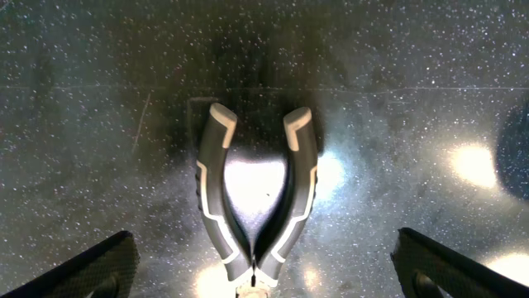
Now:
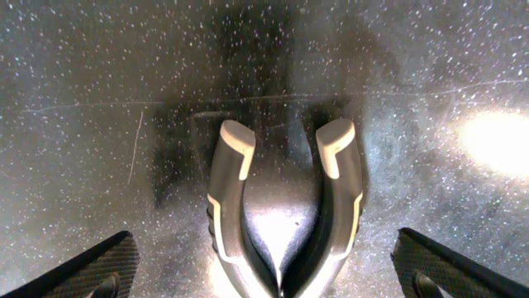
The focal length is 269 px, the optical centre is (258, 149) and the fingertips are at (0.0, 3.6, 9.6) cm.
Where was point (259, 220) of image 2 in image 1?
[237, 190]
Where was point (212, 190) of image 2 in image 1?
[200, 157]
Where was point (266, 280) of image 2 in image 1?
[241, 242]
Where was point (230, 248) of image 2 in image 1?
[212, 207]
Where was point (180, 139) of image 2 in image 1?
[178, 118]
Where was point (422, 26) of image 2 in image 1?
[362, 43]
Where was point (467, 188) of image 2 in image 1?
[401, 170]
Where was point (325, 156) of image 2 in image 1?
[288, 133]
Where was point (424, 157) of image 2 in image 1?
[367, 143]
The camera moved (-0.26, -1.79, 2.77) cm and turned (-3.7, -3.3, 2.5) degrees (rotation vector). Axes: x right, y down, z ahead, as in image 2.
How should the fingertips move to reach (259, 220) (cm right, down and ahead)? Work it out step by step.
In image 1: (237, 190)
Lens distortion: small
With the camera's turn undone = (237, 190) rotated by (3.7, 3.3, -2.5) degrees = (254, 173)
Parallax in y = 173 − 220 = -47 px
Pixels from centre = 173 − 149 = 24 px
Depth = (focal length × move down − pixels from centre × move ahead) / parallax = (269 × (-1.79) − 24 × 2.77) / (-47) = (-481.51 − 66.48) / (-47) = -547.99 / (-47) = 11.7 cm
Right of the camera = (x − centre x) × depth / focal length = (259 − 258) × 11.7 / 269 = 0.0 cm
Down from the camera = (y − centre y) × depth / focal length = (220 − 149) × 11.7 / 269 = 3.1 cm
Offset = (right, down, depth) − fingertips = (0.0, 3.1, 11.7) − (0.0, 3.6, 9.6) = (0.0, -0.5, 2.1) cm
Between the fingers? no
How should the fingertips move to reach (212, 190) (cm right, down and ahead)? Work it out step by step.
In image 1: (200, 157)
Lens distortion: small
With the camera's turn undone = (200, 157) rotated by (3.7, 3.3, -2.5) degrees = (216, 142)
Parallax in y = 142 − 190 = -48 px
Pixels from centre = 142 − 149 = -7 px
Depth = (focal length × move down − pixels from centre × move ahead) / parallax = (269 × (-1.79) − (-7) × 2.77) / (-48) = (-481.51 − (-19.39)) / (-48) = -462.12 / (-48) = 9.6 cm
Right of the camera = (x − centre x) × depth / focal length = (212 − 258) × 9.6 / 269 = -1.6 cm
Down from the camera = (y − centre y) × depth / focal length = (190 − 149) × 9.6 / 269 = 1.5 cm
Offset = (right, down, depth) − fingertips = (-1.6, 1.5, 9.6) − (0.0, 3.6, 9.6) = (-1.6, -2.1, 0.0) cm
Between the fingers? no
